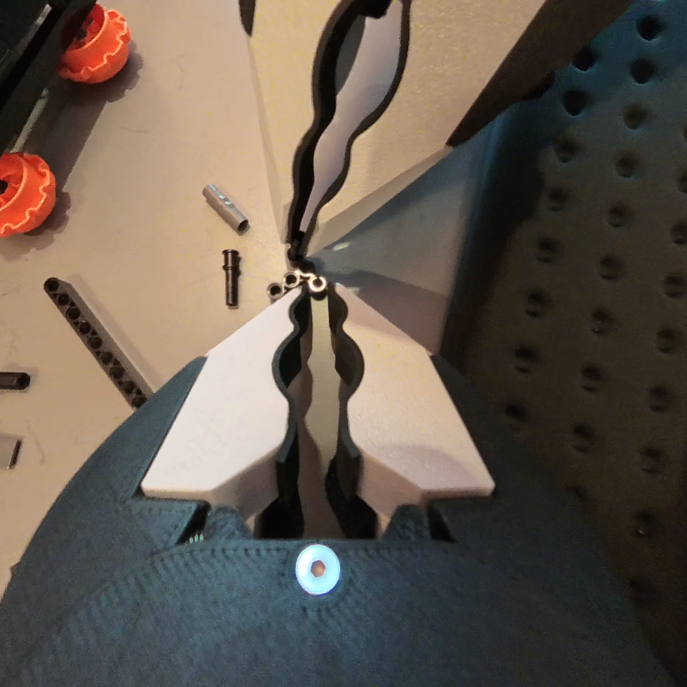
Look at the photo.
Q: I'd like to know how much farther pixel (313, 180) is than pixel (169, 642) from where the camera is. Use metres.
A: About 0.077 metres.
